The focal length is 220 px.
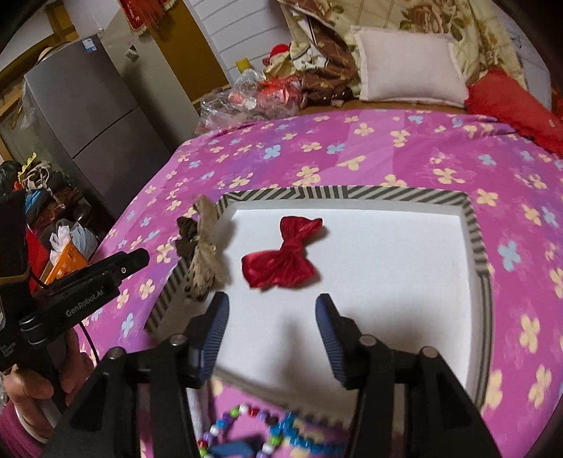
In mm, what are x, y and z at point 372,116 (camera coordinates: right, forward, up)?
(217, 439, 268)

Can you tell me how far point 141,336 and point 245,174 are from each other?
1.152 feet

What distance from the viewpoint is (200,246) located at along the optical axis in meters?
0.246

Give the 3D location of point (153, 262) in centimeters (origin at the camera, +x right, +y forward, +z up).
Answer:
(-23.2, 34.4, -5.8)

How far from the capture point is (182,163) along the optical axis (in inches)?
23.92

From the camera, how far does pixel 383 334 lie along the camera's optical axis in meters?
0.156

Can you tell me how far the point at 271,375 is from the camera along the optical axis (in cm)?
16.3

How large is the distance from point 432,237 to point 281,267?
16.9cm

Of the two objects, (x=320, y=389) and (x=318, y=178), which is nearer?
(x=320, y=389)

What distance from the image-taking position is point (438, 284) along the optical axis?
0.536ft

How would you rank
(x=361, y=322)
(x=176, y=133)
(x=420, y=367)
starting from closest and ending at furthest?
1. (x=420, y=367)
2. (x=361, y=322)
3. (x=176, y=133)

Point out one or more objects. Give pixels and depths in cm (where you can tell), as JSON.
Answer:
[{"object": "shallow tray", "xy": [473, 226]}, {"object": "red bow", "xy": [282, 254], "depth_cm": 22.8}, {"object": "white pillow", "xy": [409, 68]}, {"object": "red cushion", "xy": [512, 104]}]

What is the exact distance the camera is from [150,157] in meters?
1.147

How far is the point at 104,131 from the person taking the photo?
0.830m

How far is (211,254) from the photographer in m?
0.246

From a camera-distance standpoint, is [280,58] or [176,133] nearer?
[280,58]

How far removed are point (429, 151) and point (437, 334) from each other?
0.282 meters

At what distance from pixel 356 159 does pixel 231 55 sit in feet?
3.444
